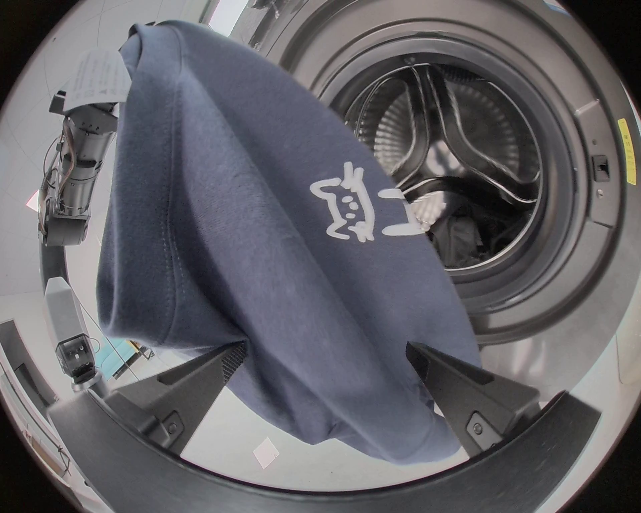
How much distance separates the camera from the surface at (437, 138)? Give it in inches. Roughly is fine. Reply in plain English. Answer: I'd estimate 11 inches.
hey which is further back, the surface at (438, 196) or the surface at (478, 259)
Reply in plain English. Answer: The surface at (438, 196) is farther.
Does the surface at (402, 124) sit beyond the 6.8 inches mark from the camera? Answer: yes
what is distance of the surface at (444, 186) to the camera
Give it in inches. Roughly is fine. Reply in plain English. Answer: Roughly 14 inches from the viewpoint.
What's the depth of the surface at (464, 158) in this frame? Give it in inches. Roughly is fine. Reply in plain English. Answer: Depth: 11 inches.
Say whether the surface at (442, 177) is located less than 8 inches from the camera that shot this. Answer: no
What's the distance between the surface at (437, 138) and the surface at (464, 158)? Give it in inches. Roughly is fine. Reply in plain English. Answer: I get 3 inches.
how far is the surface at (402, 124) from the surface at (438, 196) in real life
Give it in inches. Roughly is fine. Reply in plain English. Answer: That's roughly 8 inches.
